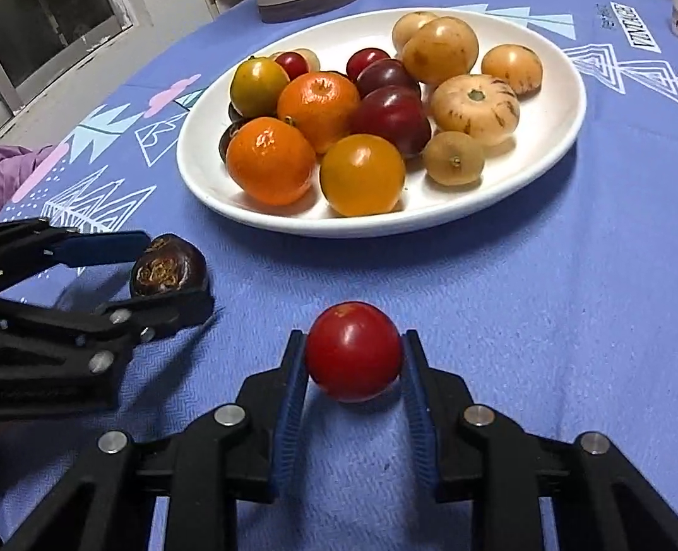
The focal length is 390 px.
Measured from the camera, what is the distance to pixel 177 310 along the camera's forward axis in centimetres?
14.8

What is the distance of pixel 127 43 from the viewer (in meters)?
1.08

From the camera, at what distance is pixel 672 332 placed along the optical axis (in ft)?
0.38

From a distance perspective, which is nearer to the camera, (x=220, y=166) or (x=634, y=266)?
(x=634, y=266)

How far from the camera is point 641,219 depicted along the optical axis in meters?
0.15

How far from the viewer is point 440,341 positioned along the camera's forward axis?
0.14 m

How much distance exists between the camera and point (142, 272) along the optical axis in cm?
17.4

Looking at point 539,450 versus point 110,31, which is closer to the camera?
point 539,450

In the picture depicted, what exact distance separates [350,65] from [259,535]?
0.27 metres

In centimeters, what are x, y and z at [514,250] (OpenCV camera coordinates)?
(7.8, -1.0, 16.0)

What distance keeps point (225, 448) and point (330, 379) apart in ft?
0.13

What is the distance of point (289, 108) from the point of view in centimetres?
19.5

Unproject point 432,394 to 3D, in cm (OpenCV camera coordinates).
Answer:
(2.1, 2.8, 8.5)

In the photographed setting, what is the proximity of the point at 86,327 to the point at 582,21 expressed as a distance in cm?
49.5

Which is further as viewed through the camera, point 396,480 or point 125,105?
point 125,105

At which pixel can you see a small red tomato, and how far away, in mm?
[353, 351], 103 mm

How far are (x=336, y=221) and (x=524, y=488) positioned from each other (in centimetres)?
11.3

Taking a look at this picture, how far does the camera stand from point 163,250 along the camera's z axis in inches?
7.09
